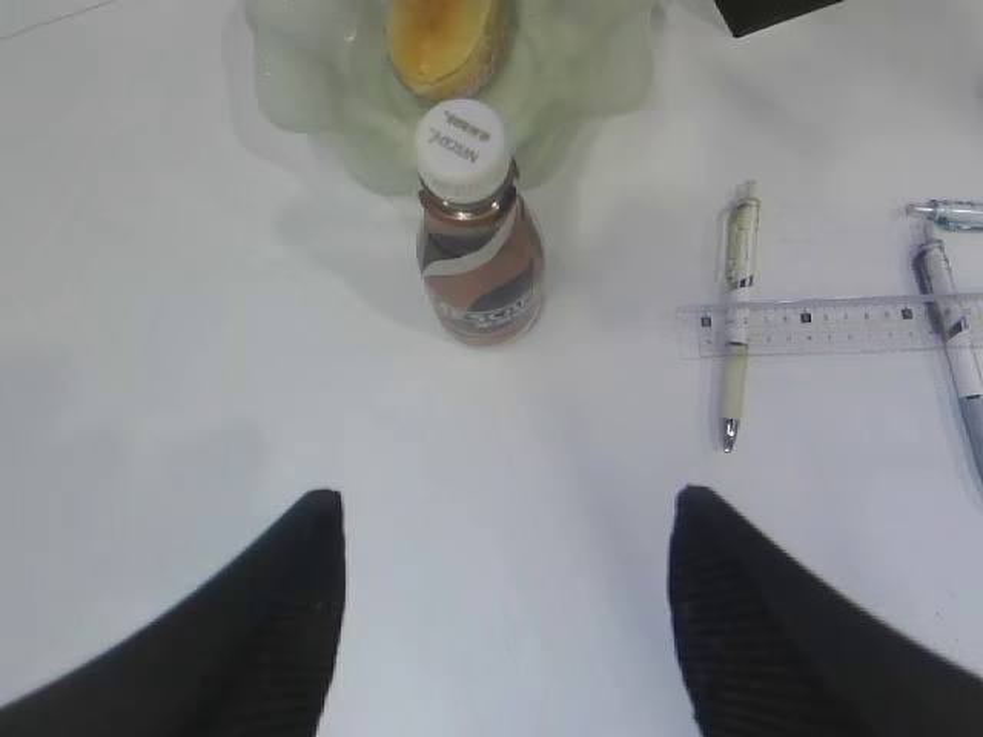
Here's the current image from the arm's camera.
The straight-line distance between the gripper tips and the ruler is 13.0 in.
